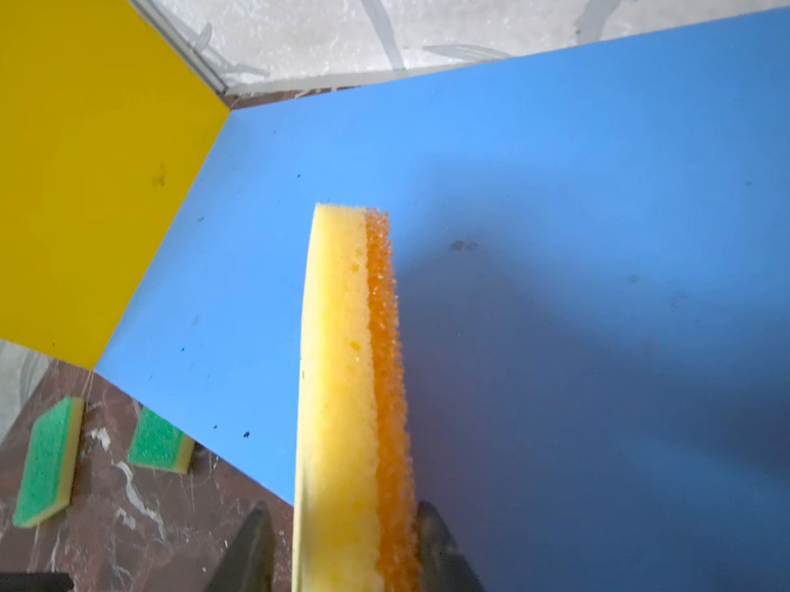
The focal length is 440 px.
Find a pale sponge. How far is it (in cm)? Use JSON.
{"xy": [354, 533], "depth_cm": 7.9}
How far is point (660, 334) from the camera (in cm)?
12.2
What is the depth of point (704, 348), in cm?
11.5
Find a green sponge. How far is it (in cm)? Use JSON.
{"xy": [44, 496], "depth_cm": 46.5}
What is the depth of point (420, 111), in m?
0.218
